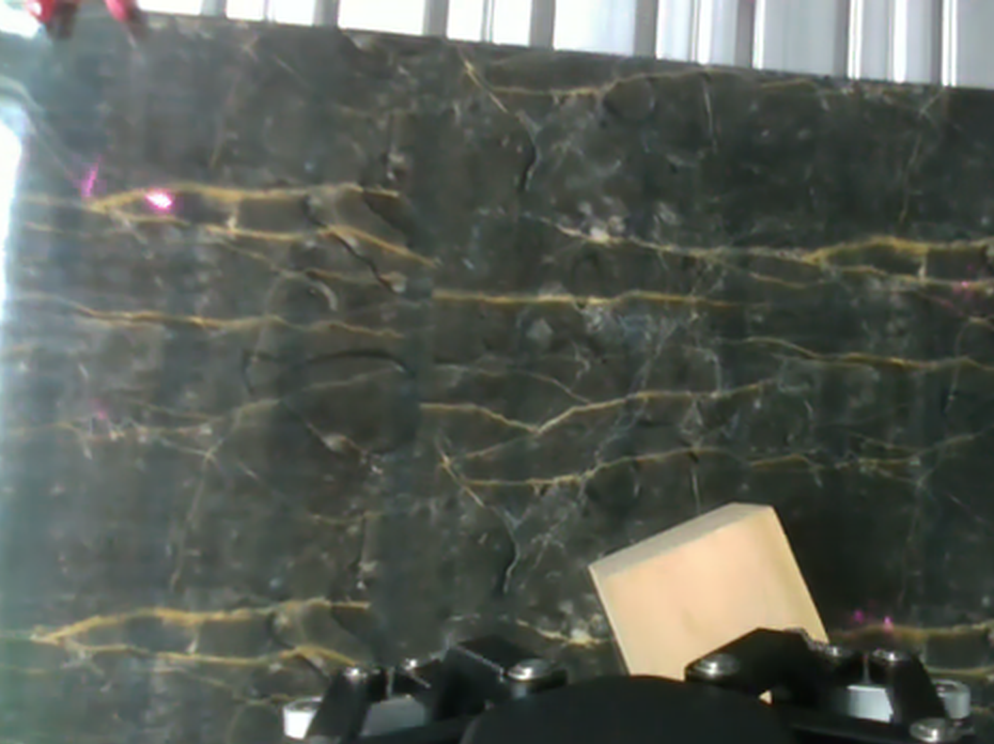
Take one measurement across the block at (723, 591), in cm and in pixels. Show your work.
Physical span ≈ 6.0 cm
Edge pixels: (615, 635), (796, 563)
Span in the image = √((796 - 615)² + (635 - 563)²) = 195 px
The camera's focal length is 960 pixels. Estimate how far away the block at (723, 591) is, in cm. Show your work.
Distance = focal length · physical span / span in the image = 960 · 6.0 / 195 = 29.5 cm
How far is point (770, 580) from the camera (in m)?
0.299
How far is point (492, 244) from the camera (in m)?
0.361
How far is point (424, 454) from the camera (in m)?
0.349
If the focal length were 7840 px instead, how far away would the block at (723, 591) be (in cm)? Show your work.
Distance = focal length · physical span / span in the image = 7840 · 6.0 / 195 = 241.2 cm
